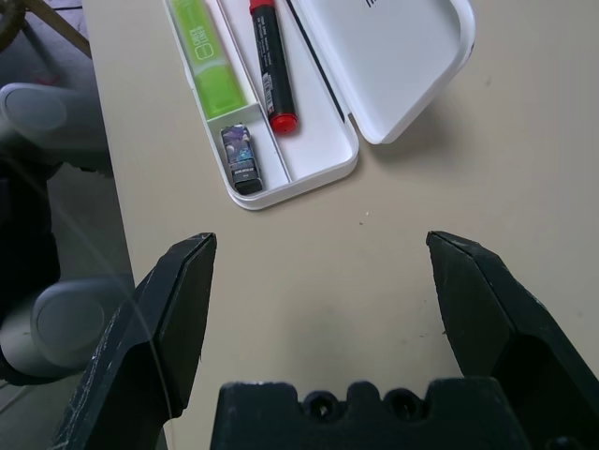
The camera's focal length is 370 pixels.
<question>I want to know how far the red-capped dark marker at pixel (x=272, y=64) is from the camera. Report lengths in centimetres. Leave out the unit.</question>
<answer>24.2</answer>
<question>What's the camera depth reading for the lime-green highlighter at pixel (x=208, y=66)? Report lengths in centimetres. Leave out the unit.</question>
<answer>24.8</answer>
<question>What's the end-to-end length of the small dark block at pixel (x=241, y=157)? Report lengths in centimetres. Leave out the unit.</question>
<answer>4.5</answer>
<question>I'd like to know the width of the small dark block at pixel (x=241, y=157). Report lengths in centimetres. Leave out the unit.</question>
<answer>1.7</answer>
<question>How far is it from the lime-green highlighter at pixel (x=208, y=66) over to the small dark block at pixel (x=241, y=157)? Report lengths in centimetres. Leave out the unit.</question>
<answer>7.4</answer>
